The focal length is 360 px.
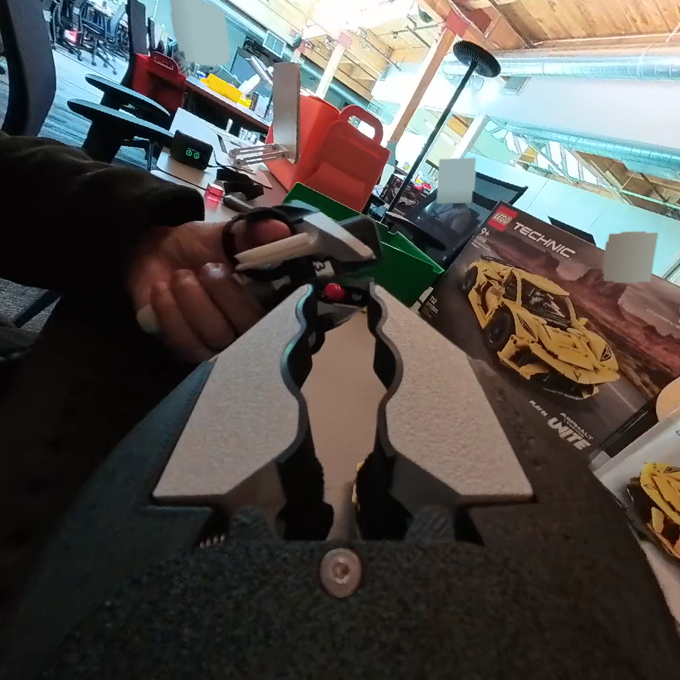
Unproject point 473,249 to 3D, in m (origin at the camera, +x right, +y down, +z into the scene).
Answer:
(0.254, -0.174, 0.668)

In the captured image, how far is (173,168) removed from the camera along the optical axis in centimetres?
71.9

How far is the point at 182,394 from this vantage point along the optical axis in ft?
0.281

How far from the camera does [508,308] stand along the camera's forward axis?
0.603 meters

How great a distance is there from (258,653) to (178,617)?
12 mm

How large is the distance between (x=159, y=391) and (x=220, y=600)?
209 mm

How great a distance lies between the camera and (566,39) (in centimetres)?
443.0

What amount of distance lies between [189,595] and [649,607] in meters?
0.063

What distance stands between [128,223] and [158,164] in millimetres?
523

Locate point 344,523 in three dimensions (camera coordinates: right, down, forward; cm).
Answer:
(0.3, 12.0, 24.0)

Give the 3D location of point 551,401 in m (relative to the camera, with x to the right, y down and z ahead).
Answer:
(0.321, 0.091, 0.537)

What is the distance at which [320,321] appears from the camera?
208mm

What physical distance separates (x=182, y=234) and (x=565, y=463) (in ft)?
0.868

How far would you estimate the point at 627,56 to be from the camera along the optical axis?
2.930m

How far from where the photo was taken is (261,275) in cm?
22.1

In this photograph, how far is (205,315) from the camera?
0.219 metres

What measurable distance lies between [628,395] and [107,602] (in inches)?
23.30

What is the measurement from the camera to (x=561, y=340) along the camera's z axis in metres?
0.537
